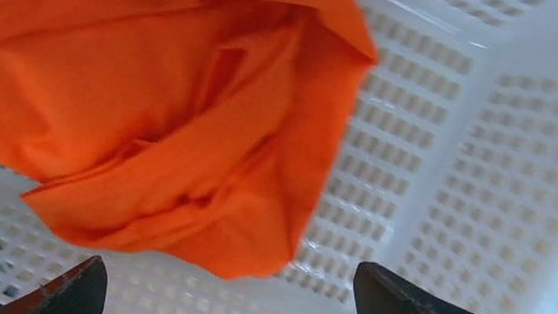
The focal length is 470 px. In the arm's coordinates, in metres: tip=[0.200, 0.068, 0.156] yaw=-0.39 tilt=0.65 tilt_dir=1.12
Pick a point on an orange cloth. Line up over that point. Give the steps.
Orange cloth: pixel (167, 74)
Spot straight below the gripper: (226, 210)
Gap right in the image: about -0.027 m
Gap up in the image: about 0.065 m
Image right, in the arm's axes = (cos(yaw), sin(yaw)) = (cos(-0.39), sin(-0.39)) = (0.925, -0.380)
Image up, in the arm's axes = (-sin(yaw), cos(yaw)) = (0.380, 0.925)
Move = gap right * image right + gap up * image up = -0.027 * (0.925, -0.380) + 0.065 * (0.380, 0.925) = (0.000, 0.070) m
Target = tip + move = (0.200, 0.068) + (0.000, 0.070) = (0.200, 0.138) m
Distance to move = sqrt(0.000^2 + 0.070^2) = 0.070 m
Already lined up (within 0.02 m)? 0.070 >= 0.02, so no
